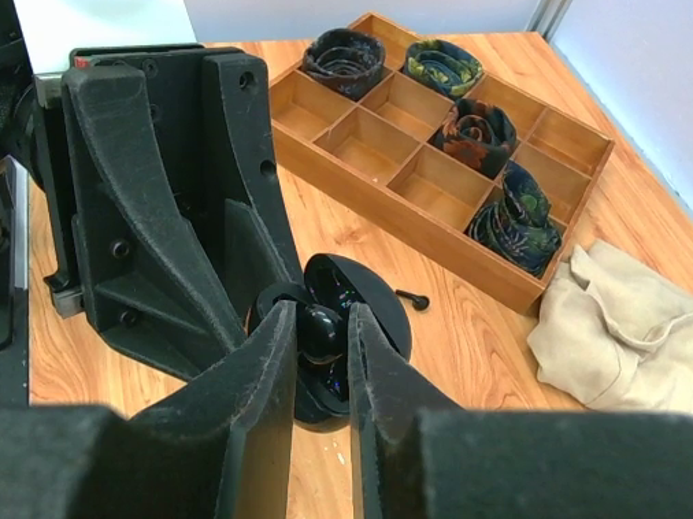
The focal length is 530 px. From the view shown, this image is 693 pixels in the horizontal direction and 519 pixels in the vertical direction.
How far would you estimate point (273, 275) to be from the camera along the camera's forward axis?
190 mm

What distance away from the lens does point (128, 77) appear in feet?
0.517

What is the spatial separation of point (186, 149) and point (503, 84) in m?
0.539

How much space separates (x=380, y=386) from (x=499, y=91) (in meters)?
0.631

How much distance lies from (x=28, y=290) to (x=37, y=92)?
0.329 metres

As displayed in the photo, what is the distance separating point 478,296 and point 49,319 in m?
0.377

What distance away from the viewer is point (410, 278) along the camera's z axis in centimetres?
51.3

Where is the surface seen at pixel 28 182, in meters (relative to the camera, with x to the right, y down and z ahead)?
(-0.301, -0.073, 0.498)

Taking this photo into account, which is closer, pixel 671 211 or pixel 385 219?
pixel 385 219

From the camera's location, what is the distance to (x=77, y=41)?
0.165m

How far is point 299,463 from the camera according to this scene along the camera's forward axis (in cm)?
39.9

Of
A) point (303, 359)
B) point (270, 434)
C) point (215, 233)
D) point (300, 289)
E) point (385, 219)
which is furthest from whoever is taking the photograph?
point (385, 219)

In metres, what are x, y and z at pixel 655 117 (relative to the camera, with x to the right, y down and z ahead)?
(0.406, -0.187, 0.690)

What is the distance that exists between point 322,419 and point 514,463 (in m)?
0.132

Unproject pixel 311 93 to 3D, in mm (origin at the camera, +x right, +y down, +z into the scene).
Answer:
(-39, -184, 586)

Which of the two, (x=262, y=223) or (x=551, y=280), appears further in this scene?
(x=551, y=280)

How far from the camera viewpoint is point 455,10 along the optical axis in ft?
2.532

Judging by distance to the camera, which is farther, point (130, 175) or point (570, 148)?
point (570, 148)

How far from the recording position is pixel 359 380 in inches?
3.63

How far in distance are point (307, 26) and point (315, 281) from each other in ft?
2.093

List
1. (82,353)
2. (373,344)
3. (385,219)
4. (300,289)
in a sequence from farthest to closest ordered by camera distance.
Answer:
1. (385,219)
2. (82,353)
3. (300,289)
4. (373,344)

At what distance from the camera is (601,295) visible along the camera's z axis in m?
0.483

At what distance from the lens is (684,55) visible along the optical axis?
2.100 feet
